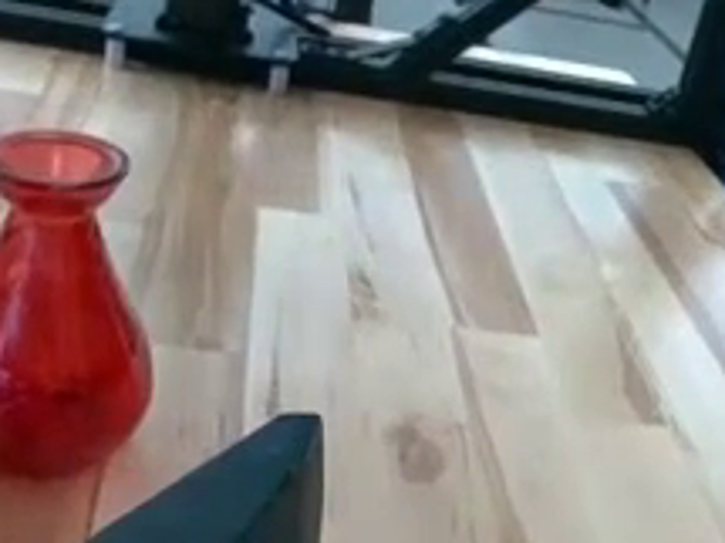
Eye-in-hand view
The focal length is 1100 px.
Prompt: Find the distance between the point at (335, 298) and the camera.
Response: about 50.6 centimeters

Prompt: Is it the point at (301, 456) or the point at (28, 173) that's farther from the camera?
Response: the point at (28, 173)

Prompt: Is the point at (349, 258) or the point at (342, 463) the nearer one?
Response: the point at (342, 463)

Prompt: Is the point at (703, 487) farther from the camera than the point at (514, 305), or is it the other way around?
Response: the point at (514, 305)

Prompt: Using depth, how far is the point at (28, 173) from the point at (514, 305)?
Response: about 26.5 centimeters

